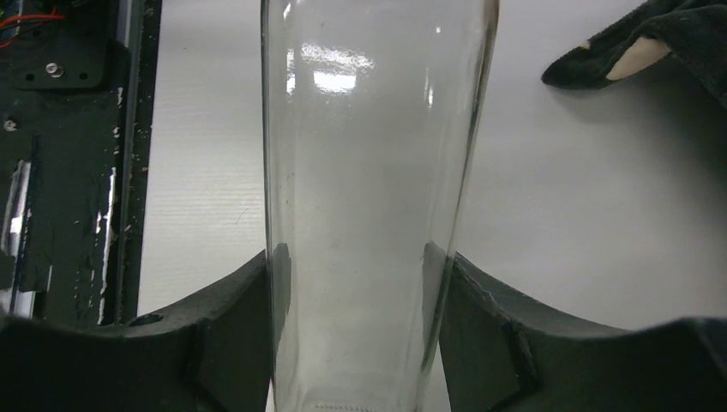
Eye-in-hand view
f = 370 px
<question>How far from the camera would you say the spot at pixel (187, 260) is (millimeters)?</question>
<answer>276 millimeters</answer>
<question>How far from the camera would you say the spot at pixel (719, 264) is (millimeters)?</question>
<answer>295 millimeters</answer>
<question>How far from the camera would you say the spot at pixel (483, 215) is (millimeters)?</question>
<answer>295 millimeters</answer>
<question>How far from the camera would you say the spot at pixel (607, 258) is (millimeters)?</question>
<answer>292 millimeters</answer>
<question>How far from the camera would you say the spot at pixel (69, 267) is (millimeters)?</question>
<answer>269 millimeters</answer>
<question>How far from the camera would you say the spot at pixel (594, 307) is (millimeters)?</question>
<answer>282 millimeters</answer>
